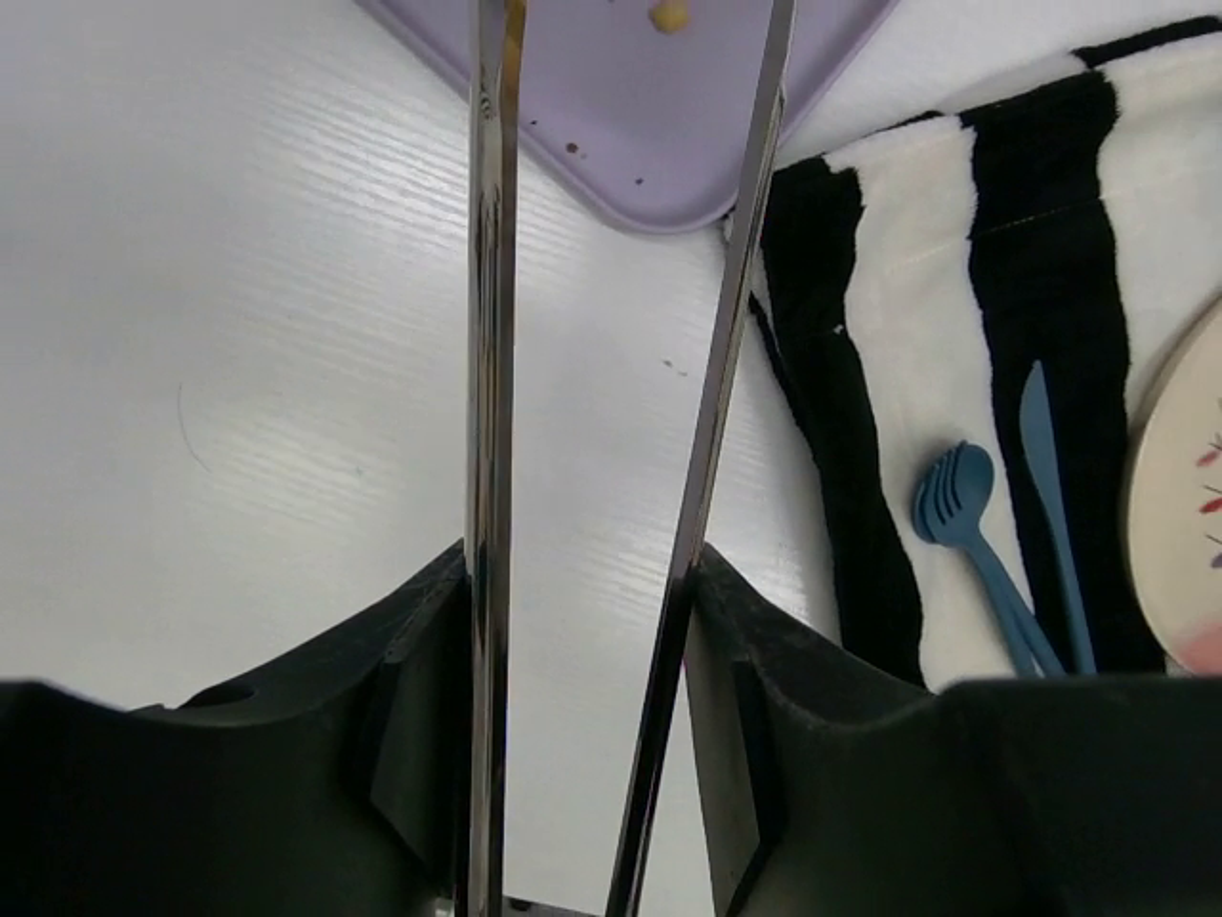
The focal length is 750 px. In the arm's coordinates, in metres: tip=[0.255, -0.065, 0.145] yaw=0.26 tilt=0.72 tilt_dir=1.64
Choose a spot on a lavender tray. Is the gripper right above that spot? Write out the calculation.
Lavender tray: at (634, 109)
Where the gripper would land: (544, 446)
Gap right in the picture ≈ 0.035 m
Gap up in the picture ≈ 0.118 m
Picture right, in the arm's axes = (cos(yaw), sin(yaw)) = (cos(0.26), sin(0.26)) = (0.966, 0.257)
Picture up, in the arm's axes = (-sin(yaw), cos(yaw)) = (-0.257, 0.966)
Move = gap right × picture right + gap up × picture up = 0.035 × (0.966, 0.257) + 0.118 × (-0.257, 0.966) = (0.003, 0.123) m
Goal = tip + move = (0.255, -0.065) + (0.003, 0.123) = (0.258, 0.058) m
Distance to move = √(0.003² + 0.123²) = 0.123 m
Lined up (within 0.02 m)? 0.123 ≥ 0.02, so no
